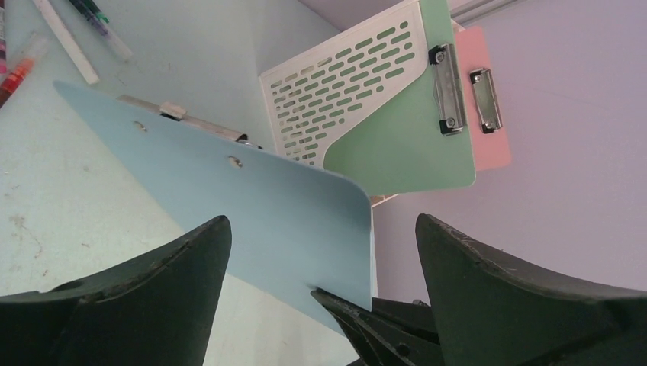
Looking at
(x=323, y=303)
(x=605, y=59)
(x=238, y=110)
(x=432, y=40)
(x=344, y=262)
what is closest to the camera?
(x=344, y=262)

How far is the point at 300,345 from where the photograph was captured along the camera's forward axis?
528 millimetres

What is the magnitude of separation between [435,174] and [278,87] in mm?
278

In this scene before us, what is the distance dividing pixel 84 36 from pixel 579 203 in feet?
2.460

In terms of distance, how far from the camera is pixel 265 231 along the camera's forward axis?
223mm

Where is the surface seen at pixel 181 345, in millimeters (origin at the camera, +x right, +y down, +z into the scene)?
(-44, 49, 100)

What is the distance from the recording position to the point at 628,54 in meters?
0.538

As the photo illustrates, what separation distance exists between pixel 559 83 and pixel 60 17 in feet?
2.445

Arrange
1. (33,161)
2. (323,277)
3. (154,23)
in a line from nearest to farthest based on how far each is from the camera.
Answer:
(323,277)
(33,161)
(154,23)

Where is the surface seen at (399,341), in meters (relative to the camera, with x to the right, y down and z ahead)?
(0.050, 0.107, 0.221)

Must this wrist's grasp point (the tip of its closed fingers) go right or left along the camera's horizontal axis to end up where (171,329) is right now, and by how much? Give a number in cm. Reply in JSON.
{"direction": "left", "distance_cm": 4.3}

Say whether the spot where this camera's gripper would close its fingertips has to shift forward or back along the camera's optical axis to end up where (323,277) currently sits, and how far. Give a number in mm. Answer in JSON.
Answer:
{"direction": "forward", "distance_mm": 83}

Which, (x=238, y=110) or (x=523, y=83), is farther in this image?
(x=523, y=83)

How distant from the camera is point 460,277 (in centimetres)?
10.0

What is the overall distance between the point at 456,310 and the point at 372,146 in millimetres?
345

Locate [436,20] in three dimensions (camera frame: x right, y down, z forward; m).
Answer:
(0.120, -0.176, 0.352)

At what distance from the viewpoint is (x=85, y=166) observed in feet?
1.089

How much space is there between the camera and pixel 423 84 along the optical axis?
0.375 metres

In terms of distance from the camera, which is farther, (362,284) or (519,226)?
(519,226)

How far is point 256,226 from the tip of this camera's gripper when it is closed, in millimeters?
89

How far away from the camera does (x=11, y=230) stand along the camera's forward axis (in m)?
0.283

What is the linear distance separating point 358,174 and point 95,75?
33.0cm

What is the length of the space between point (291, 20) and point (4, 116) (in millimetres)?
465

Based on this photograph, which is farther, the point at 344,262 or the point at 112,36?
the point at 112,36

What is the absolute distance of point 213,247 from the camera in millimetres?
126

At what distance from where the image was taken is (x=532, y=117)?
2.021ft

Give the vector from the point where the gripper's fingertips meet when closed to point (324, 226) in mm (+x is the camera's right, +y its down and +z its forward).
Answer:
(1, 4, 16)
